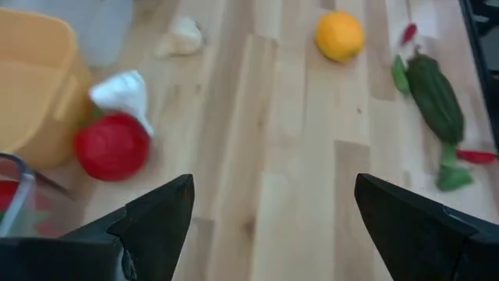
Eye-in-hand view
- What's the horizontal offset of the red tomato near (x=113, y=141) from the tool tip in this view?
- It's 5.3 inches left.
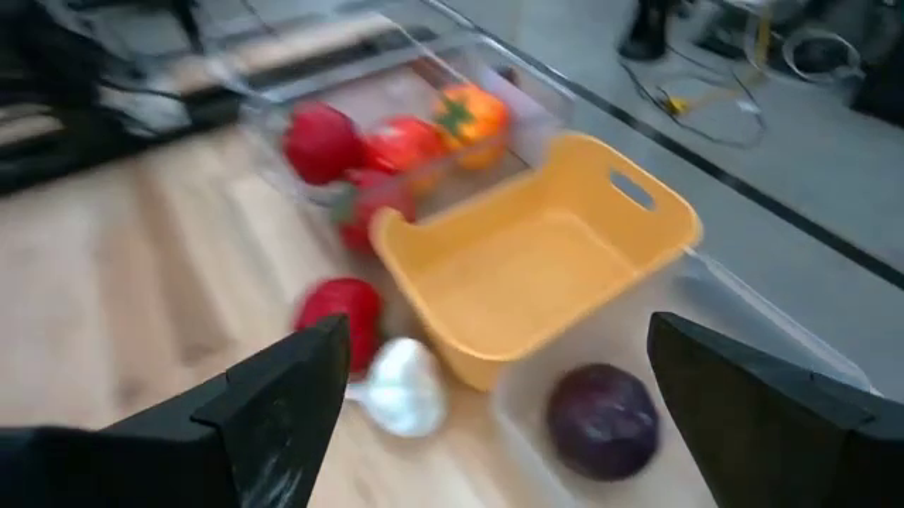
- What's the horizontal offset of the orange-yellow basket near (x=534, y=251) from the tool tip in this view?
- It's 2.1 inches right.
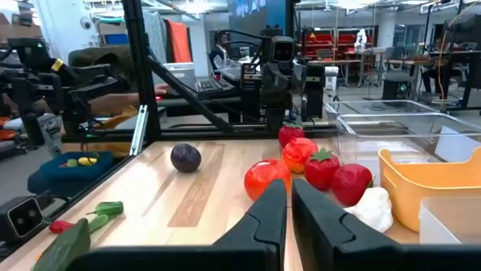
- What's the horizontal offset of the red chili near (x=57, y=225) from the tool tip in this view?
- It's 12.4 inches left.
